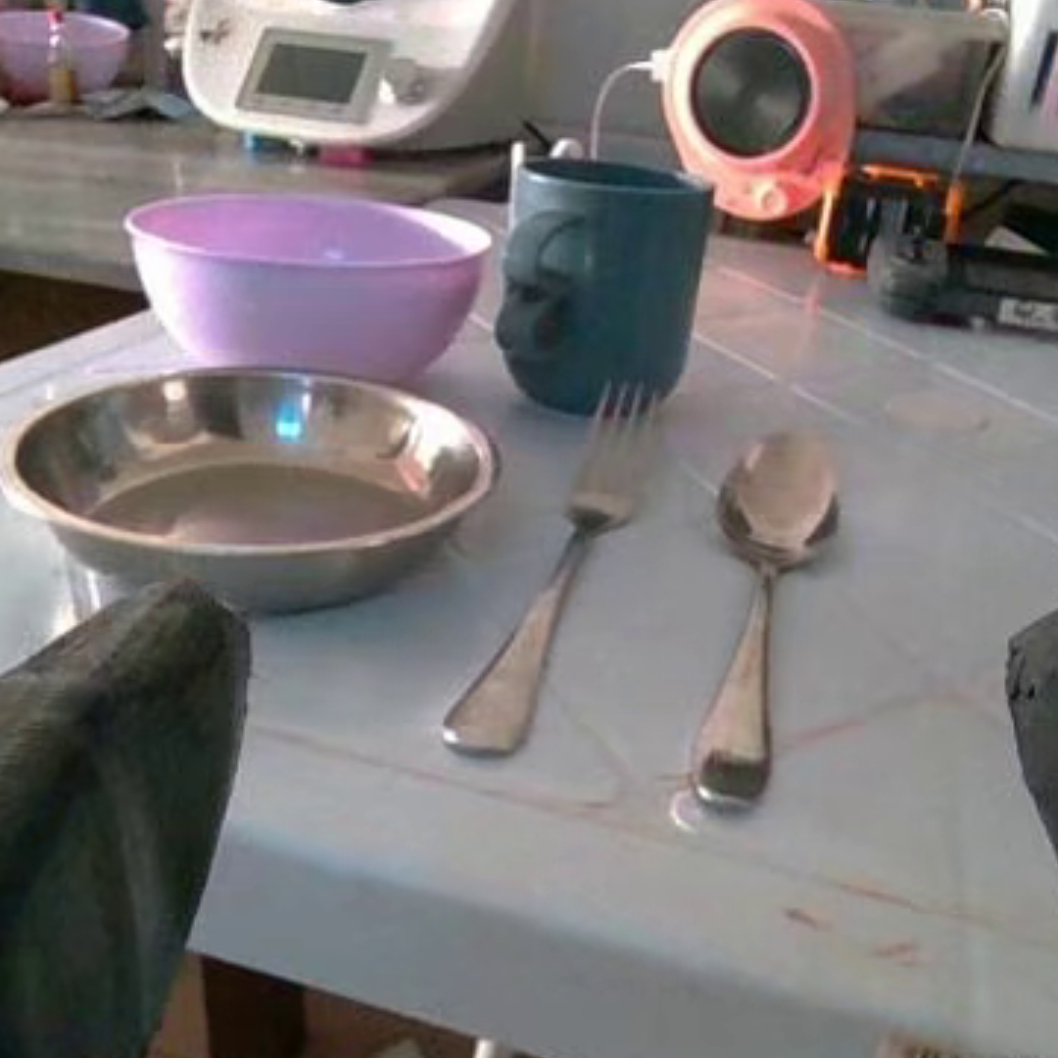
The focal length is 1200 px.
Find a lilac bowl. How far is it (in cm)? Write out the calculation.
Position in the image: (271, 268)
Edges: (140, 266), (473, 302)
Apparent size = sqrt((473 - 140)^2 + (302 - 266)^2) = 335 px
Physical size ≈ 12.5 cm
Distance = focal length * physical size / apparent size = 1200 * 12.5 / 335 = 44.8 cm
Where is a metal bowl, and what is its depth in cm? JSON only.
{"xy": [277, 489], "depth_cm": 38.1}
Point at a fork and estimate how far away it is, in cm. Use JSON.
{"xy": [492, 715], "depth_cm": 29.0}
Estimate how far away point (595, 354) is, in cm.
46.5
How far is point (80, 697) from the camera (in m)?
0.075
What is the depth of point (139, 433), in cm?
38.4
